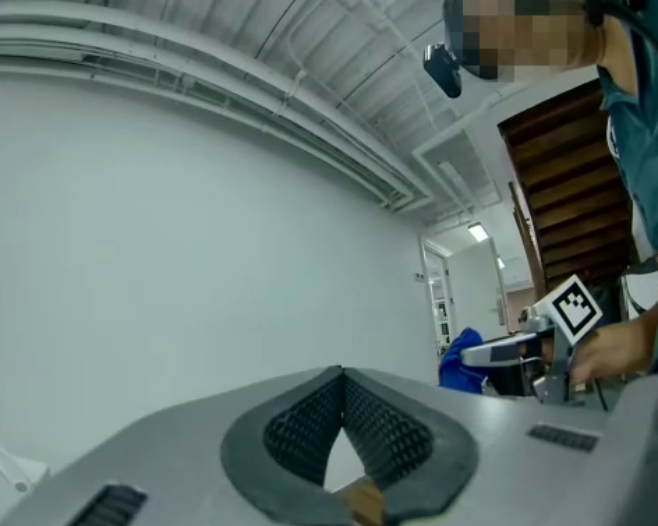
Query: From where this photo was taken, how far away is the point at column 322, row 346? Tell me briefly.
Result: Close to 1.31 m.
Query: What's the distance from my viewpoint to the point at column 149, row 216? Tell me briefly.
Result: 0.89 m, roughly.
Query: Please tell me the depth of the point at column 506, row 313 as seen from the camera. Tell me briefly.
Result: 2.09 m or so.
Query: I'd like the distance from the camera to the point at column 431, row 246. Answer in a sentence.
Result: That's 2.88 m.
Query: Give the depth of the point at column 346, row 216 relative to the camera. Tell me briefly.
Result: Approximately 1.82 m.
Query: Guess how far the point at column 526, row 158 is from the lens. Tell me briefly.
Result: 1.39 m or so.
